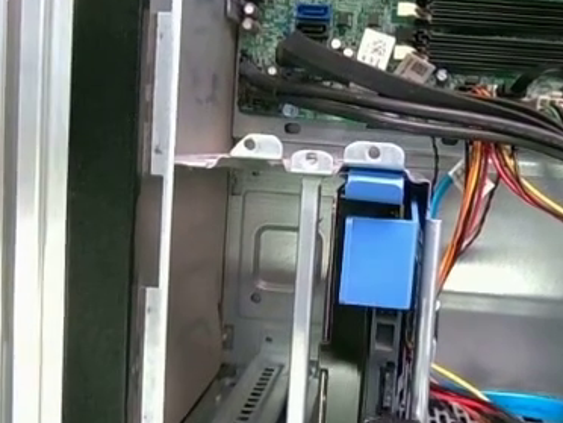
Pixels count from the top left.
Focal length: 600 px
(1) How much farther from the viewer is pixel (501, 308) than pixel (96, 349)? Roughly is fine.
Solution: 6 inches
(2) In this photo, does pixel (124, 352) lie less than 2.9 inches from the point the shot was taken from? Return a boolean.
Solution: false
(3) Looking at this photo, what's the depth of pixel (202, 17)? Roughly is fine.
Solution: 10 inches
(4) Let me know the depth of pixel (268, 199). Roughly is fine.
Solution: 13 inches
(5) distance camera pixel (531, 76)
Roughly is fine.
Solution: 10 inches
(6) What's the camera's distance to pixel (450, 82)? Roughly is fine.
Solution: 12 inches
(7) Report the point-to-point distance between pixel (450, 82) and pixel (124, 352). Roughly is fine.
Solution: 8 inches
